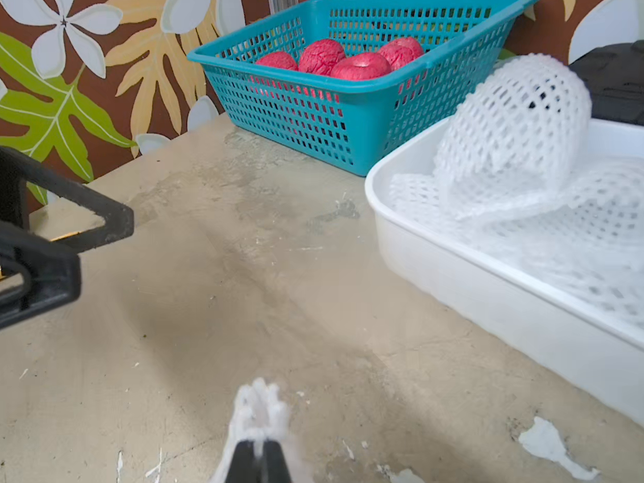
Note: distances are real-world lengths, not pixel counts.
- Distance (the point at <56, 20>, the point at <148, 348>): 45 centimetres
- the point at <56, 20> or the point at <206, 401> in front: the point at <206, 401>
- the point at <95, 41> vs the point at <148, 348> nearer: the point at <148, 348>
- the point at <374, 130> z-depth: 34 centimetres
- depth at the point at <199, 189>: 42 centimetres
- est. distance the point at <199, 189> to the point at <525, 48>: 41 centimetres
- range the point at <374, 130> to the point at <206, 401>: 26 centimetres
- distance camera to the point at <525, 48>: 47 centimetres
